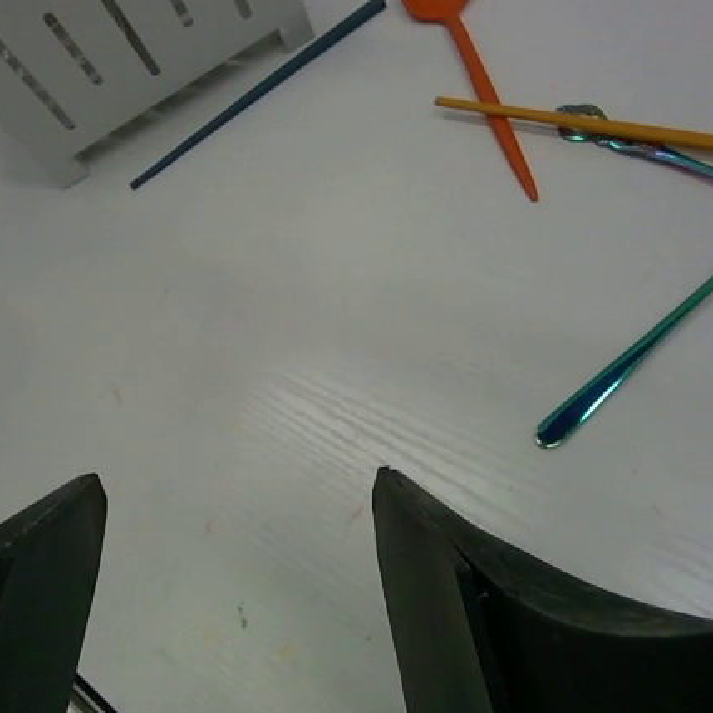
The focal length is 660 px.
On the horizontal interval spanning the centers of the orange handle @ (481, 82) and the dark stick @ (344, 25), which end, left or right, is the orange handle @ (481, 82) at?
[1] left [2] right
2
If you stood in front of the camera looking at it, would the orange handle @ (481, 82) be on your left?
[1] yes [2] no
1
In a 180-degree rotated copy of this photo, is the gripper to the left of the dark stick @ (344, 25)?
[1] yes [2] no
2
